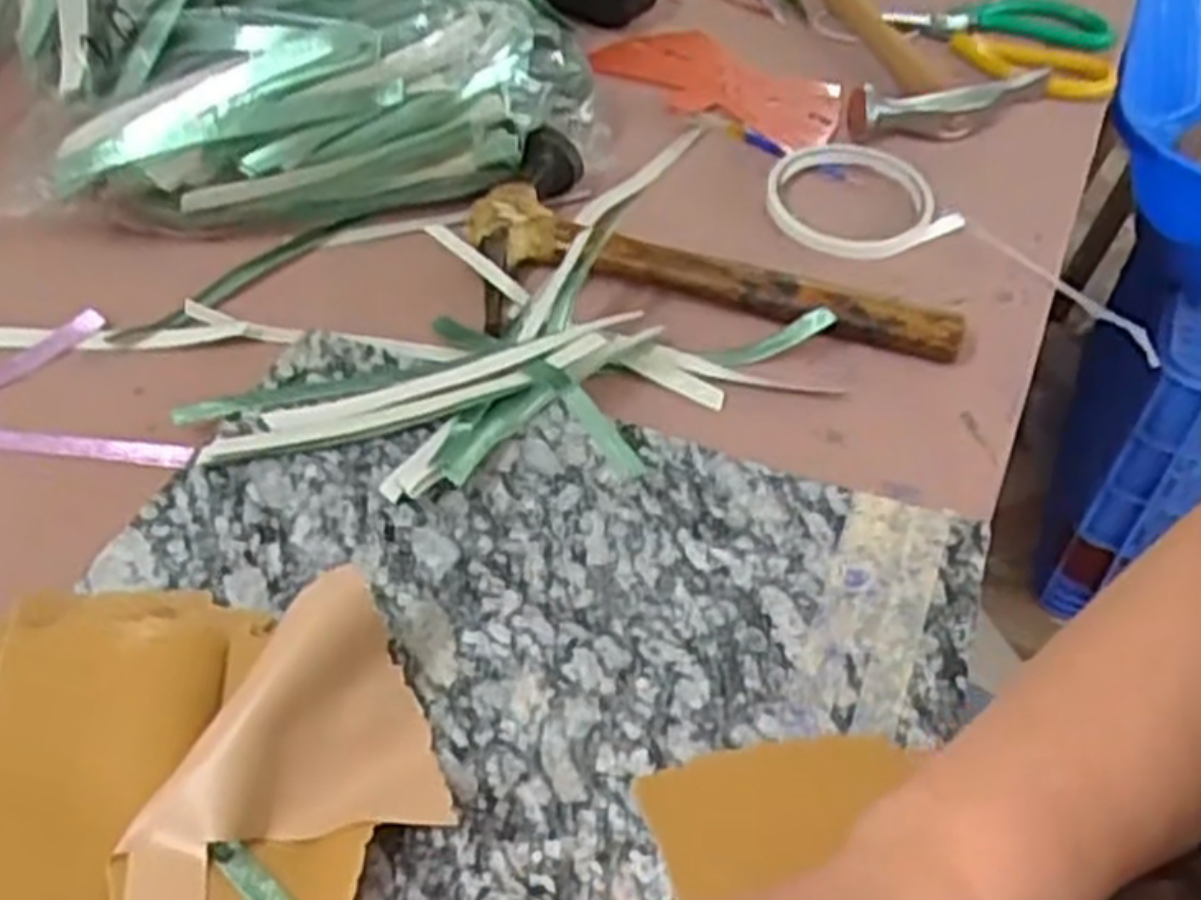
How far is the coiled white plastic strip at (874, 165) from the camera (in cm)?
60.2
